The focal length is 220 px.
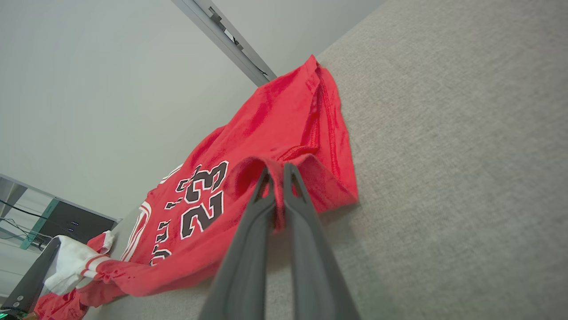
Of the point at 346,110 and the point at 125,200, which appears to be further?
the point at 125,200

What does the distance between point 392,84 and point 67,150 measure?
101.6cm

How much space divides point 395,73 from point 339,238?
14.7cm

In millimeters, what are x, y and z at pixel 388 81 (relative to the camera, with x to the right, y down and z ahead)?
(90, -65, 186)

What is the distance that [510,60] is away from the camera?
0.13 meters

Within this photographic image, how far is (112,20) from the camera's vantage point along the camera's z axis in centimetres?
49.7

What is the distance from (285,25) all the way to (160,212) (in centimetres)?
49.9

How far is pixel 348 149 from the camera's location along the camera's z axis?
0.17 m

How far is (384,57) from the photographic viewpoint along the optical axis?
0.21m

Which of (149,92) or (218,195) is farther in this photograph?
(149,92)

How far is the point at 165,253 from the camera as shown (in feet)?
0.81

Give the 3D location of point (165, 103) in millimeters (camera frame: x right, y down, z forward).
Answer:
(-354, -162, 652)

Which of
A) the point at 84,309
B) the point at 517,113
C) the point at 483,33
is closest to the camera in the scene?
the point at 517,113

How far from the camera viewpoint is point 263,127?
27.2 cm

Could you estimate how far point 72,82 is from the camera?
58.3cm

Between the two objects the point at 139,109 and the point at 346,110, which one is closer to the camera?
the point at 346,110

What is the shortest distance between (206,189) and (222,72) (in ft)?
1.45

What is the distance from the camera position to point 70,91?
1.970 ft

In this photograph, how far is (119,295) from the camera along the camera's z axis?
0.28 meters

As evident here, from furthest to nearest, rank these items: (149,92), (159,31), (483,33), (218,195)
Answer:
(149,92) > (159,31) > (218,195) > (483,33)

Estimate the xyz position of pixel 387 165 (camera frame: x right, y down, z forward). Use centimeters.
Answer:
(6.9, 0.5, 14.3)

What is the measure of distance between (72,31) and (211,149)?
529 millimetres

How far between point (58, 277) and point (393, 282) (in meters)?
0.32
